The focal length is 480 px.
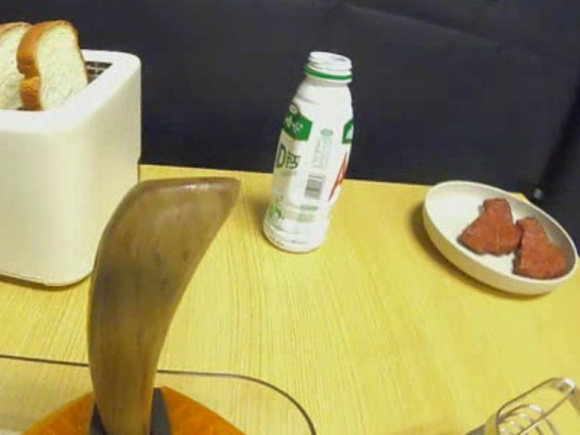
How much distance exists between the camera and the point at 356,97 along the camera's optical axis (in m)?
0.67

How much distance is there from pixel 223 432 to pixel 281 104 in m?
0.58

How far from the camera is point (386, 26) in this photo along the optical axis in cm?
61.5

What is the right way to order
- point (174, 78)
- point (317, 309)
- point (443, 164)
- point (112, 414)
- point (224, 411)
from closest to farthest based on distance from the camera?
point (112, 414) → point (224, 411) → point (317, 309) → point (174, 78) → point (443, 164)

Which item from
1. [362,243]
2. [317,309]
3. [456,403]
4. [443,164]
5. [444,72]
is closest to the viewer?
[456,403]

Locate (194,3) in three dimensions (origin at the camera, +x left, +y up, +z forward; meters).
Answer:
(0.104, 0.312, 0.531)

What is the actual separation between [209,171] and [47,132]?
35.2cm

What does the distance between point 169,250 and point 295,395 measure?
25.1 centimetres

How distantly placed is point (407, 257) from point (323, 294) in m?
0.12

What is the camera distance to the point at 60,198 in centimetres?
29.3

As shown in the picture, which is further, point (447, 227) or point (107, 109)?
point (447, 227)

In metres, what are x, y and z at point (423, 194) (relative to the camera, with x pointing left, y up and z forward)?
(-0.181, 0.031, 0.602)

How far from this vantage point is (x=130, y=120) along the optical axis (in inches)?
15.84

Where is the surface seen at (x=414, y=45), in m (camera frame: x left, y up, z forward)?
(-0.207, 0.279, 0.642)

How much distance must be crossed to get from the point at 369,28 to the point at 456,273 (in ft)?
1.29

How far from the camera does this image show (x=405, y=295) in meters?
0.42

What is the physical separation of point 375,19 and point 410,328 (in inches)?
18.58

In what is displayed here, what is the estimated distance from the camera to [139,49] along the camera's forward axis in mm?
548

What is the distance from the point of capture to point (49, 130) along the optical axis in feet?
0.86

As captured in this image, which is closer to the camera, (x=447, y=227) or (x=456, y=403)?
(x=456, y=403)

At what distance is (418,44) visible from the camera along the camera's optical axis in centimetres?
64.2

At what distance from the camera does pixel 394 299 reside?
0.41m
